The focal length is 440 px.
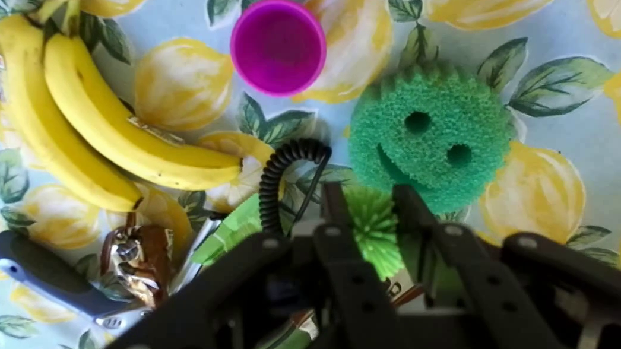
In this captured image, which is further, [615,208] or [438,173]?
[615,208]

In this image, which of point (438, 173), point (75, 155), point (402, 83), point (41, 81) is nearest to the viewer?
point (402, 83)

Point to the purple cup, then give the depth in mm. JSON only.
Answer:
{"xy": [278, 47], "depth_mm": 287}

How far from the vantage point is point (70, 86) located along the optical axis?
0.294m

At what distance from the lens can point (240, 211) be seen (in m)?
0.349

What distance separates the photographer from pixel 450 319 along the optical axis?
9.7cm

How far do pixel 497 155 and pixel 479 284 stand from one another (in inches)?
7.50

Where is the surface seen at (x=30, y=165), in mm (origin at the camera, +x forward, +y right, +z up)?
(367, -242, 7)

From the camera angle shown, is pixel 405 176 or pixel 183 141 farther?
pixel 183 141

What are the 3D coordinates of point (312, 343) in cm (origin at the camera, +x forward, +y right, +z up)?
(9.1, 0.0, -3.5)

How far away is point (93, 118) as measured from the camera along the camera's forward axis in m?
0.300

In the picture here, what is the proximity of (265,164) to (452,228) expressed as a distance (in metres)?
0.220

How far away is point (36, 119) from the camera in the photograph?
1.012 feet

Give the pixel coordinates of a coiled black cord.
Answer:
(273, 186)

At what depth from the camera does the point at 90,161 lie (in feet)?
1.080

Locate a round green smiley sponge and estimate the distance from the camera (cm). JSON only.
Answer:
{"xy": [433, 132], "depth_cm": 26.8}

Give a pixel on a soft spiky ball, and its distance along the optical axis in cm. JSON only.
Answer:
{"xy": [373, 227], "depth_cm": 16.4}

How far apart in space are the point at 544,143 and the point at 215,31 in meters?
0.237

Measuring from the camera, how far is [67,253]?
1.327ft

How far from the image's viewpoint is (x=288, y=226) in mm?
348

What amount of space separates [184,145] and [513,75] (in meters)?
0.231
